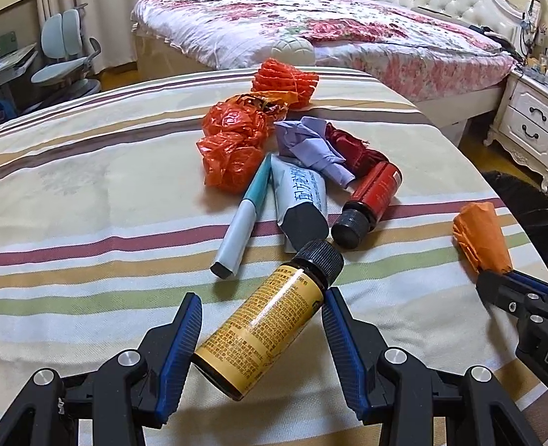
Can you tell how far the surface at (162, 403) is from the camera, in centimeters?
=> 6.1 centimeters.
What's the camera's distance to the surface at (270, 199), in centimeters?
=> It's roughly 20.2 centimeters from the lens.
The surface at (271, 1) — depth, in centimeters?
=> Its depth is about 119.6 centimeters.
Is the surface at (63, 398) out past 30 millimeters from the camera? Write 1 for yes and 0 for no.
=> 1
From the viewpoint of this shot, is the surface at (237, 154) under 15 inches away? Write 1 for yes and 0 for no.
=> 1
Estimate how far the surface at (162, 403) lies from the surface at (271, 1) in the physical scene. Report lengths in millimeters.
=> Approximately 1600 millimeters.
